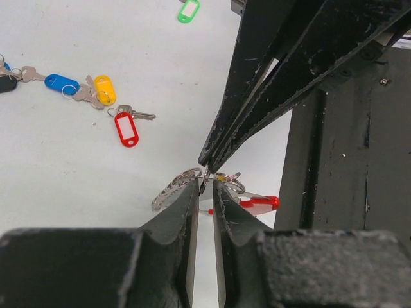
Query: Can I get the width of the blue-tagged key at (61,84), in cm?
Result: 2.2 cm.
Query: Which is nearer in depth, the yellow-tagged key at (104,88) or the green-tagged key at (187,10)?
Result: The yellow-tagged key.
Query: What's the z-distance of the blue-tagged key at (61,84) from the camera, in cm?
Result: 33.1 cm.
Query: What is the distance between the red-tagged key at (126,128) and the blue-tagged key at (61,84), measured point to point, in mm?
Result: 112 mm.
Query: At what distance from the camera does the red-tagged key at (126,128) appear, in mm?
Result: 317 mm.
